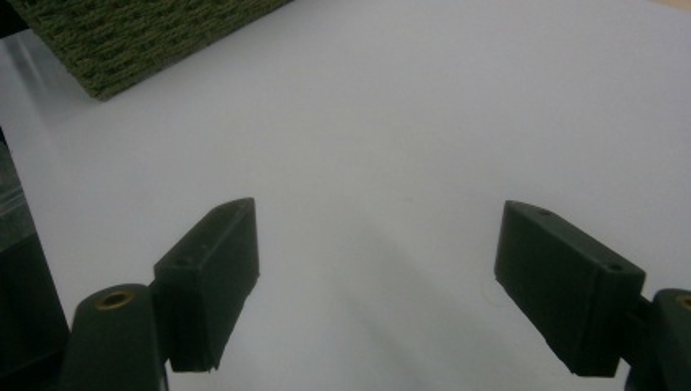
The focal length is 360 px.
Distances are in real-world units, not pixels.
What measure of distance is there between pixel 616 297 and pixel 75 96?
40.5 cm

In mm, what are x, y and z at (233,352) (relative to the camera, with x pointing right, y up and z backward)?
(-56, -79, -178)

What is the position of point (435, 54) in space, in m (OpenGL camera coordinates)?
(0.077, 0.119, -0.299)

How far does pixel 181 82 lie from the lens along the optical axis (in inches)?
12.41

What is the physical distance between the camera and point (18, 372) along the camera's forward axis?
0.253 meters

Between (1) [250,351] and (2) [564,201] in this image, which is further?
(2) [564,201]

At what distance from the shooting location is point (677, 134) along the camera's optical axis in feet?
0.735

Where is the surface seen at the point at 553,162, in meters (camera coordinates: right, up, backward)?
(0.132, 0.021, -0.223)

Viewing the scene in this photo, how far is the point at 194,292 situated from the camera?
66 millimetres

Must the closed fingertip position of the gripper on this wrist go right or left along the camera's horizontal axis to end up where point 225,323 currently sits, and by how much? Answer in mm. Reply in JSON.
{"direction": "left", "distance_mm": 35}

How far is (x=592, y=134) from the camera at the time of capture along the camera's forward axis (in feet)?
0.761

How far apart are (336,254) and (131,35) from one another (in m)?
0.261

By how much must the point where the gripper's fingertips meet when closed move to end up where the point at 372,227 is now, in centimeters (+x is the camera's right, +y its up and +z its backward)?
(0.7, -1.2, -9.8)

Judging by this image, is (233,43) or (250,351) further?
(233,43)

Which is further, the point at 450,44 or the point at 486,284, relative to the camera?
the point at 450,44

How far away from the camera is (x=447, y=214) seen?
210 millimetres

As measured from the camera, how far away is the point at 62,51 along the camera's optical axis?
274 mm

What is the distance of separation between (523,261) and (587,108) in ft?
0.709

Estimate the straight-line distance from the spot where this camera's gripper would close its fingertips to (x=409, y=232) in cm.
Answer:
9.9

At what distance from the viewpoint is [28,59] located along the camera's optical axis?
36.3cm

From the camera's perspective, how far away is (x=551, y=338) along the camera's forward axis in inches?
3.07

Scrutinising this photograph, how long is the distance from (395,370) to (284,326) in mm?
59

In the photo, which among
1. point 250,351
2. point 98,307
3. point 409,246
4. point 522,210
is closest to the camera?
point 98,307

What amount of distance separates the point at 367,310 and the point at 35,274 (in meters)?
0.310

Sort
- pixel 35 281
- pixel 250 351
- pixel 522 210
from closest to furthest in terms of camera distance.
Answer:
1. pixel 522 210
2. pixel 250 351
3. pixel 35 281

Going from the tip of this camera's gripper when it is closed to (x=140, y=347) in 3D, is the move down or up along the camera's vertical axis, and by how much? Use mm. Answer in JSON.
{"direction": "down", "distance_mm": 16}

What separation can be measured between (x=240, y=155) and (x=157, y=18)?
15.6cm
